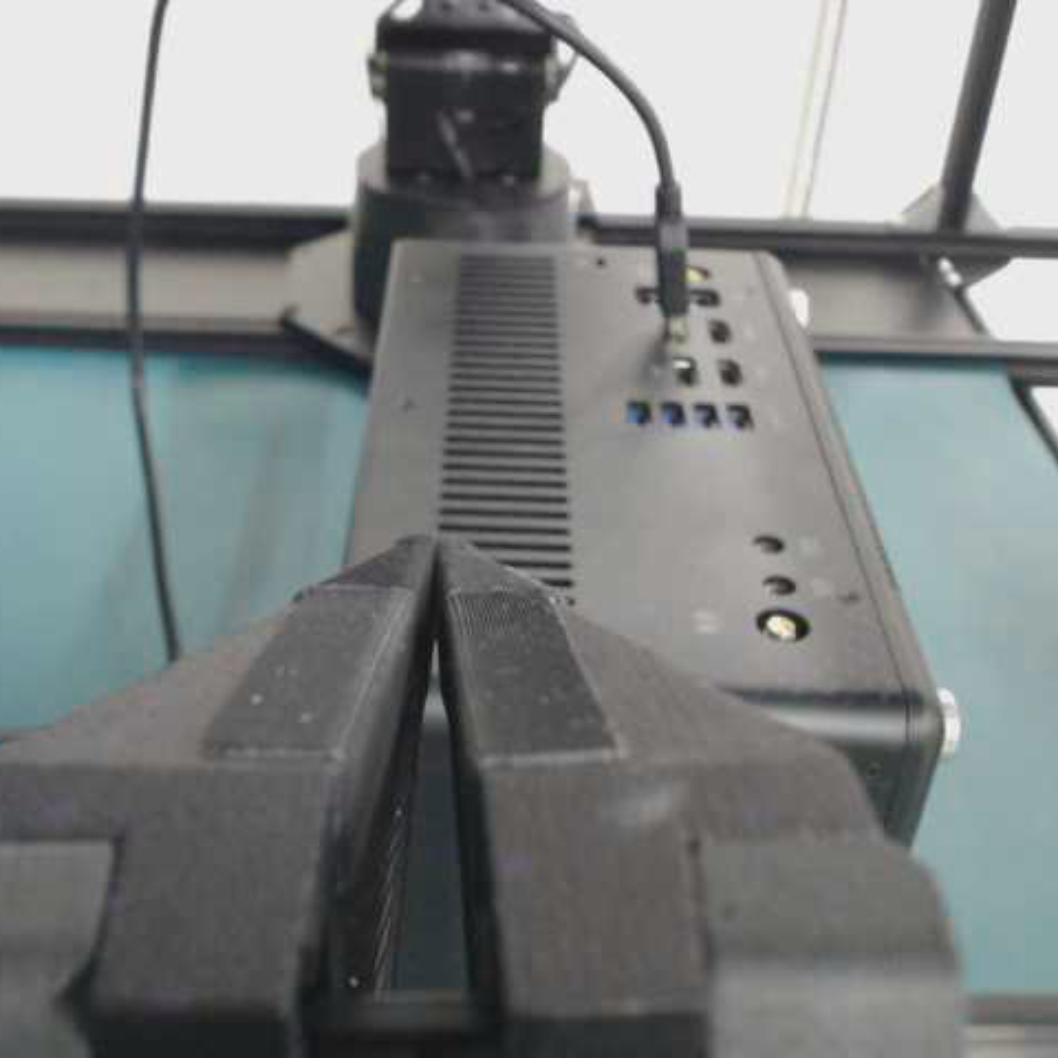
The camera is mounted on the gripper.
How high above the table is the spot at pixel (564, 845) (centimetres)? 32.3
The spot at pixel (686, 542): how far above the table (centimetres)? 19.5
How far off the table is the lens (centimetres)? 37.1
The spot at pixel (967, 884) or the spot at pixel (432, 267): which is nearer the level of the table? spot at pixel (967, 884)
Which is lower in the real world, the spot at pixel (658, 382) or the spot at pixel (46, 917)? spot at pixel (658, 382)
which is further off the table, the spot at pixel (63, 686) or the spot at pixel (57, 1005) spot at pixel (57, 1005)
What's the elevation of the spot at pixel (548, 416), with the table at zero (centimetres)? 19.4
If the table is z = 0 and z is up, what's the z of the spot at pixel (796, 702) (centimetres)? 19.3
